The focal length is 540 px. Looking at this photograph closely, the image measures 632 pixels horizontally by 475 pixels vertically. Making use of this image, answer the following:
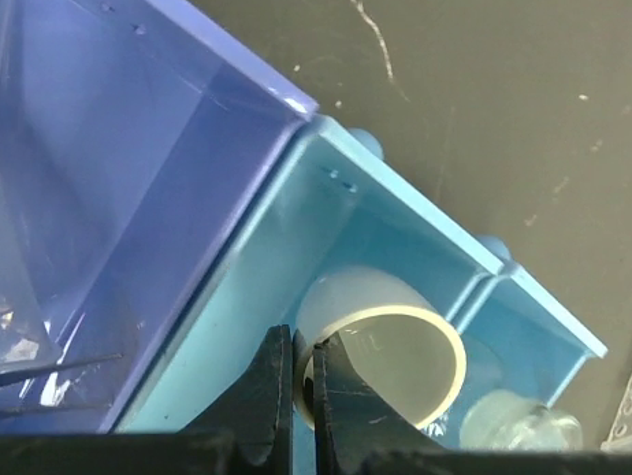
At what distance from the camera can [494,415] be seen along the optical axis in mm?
174

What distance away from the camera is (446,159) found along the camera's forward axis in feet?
0.757

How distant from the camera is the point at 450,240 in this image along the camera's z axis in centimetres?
14.5

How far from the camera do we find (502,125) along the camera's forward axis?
0.784 ft

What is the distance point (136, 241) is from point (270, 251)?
0.187 feet

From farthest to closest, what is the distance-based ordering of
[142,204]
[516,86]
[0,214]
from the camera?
1. [516,86]
2. [142,204]
3. [0,214]

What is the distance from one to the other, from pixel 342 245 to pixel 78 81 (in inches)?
4.24

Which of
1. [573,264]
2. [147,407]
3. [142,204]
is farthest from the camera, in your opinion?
[573,264]

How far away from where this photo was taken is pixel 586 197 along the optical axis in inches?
11.04

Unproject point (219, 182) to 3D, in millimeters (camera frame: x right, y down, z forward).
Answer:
(-23, -13, 129)

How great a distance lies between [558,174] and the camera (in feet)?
0.870

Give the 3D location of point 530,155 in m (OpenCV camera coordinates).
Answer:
(0.099, -0.038, 0.252)

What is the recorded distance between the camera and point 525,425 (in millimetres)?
166

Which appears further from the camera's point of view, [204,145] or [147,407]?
[147,407]

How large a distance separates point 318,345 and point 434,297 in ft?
0.183

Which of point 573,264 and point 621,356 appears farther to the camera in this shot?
point 621,356

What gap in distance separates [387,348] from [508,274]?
0.041m

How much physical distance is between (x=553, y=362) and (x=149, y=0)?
0.188 meters

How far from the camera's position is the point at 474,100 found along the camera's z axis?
22.7cm

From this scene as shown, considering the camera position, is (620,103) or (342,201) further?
(620,103)

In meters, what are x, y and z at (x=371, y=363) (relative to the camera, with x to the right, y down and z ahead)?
(0.016, 0.037, 0.156)

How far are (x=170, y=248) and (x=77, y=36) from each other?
0.069 meters

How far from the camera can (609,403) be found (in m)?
0.366
